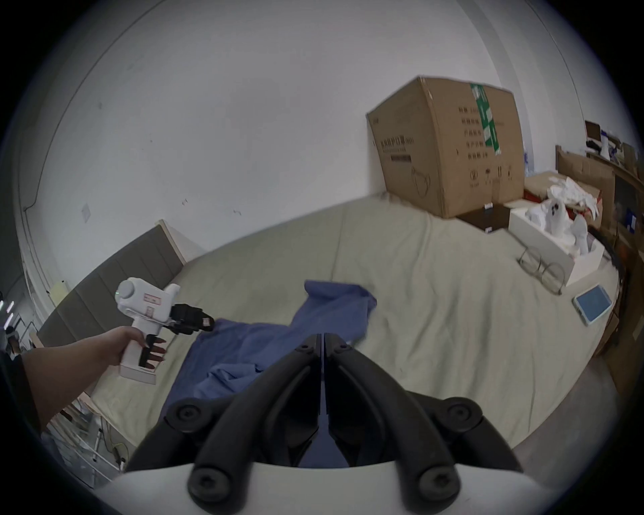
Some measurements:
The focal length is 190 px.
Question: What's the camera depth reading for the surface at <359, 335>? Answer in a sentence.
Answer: It's about 302mm away.

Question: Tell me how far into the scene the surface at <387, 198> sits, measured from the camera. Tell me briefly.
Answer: Around 945mm.

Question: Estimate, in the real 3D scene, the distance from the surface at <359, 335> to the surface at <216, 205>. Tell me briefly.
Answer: ~1159mm

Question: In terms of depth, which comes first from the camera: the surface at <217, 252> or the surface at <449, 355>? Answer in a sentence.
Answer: The surface at <449, 355> is the nearer one.

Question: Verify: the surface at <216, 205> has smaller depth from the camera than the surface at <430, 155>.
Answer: no

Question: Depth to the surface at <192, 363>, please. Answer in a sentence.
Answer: That's 330mm.

